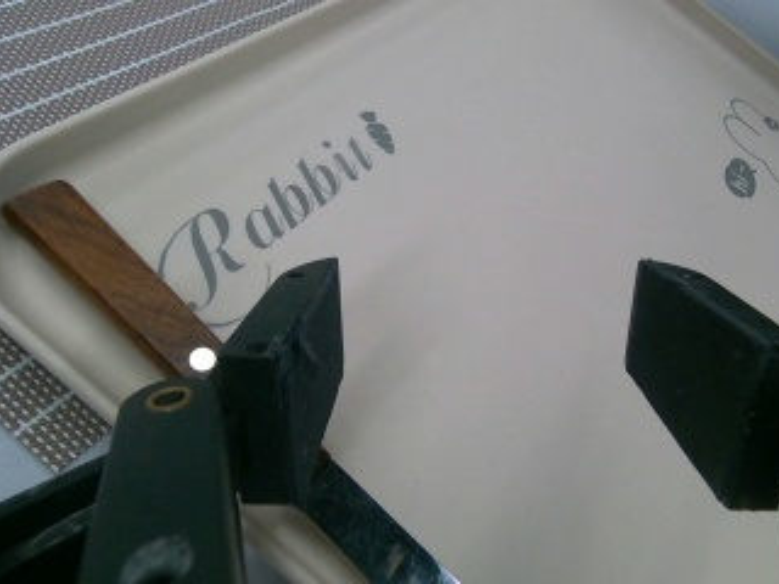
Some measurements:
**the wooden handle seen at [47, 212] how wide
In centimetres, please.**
About 1.4 cm, judging by the image.

